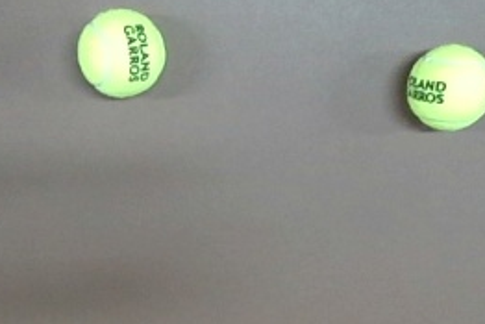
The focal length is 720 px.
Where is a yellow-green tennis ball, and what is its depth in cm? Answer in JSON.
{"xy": [123, 47], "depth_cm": 54.9}
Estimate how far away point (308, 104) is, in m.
0.612
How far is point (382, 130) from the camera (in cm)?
61.7
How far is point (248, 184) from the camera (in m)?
0.629
